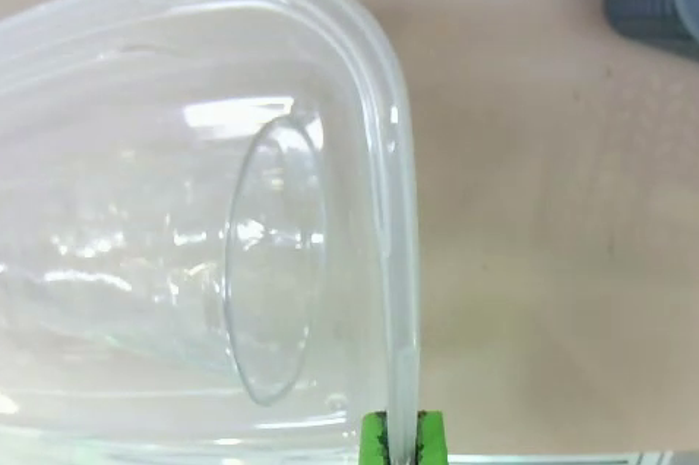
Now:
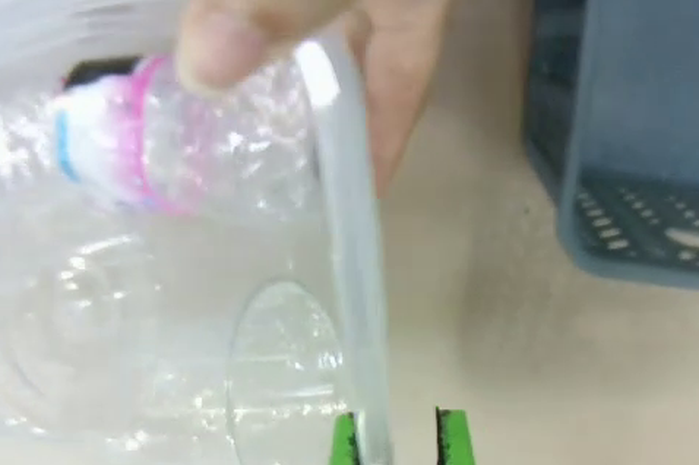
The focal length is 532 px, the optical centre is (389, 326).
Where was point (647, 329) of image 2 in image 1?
out of view
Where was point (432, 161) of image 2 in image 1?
[519, 13]
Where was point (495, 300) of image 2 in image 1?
[574, 162]
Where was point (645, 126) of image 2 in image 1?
out of view
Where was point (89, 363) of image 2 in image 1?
[129, 210]
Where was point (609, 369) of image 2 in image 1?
[682, 255]
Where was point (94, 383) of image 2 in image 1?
[129, 235]
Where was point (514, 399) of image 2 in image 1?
[587, 282]
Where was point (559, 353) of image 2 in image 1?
[635, 230]
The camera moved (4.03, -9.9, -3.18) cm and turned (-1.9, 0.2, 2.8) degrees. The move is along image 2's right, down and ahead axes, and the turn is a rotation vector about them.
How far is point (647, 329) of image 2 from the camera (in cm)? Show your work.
Match in image 1: out of view, so can't triangulate
Estimated depth ≈ 33.8 cm
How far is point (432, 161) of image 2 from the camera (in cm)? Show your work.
Match in image 1: (519, 13)
Lens distortion: too large to triangulate
Estimated depth ≈ 28.8 cm
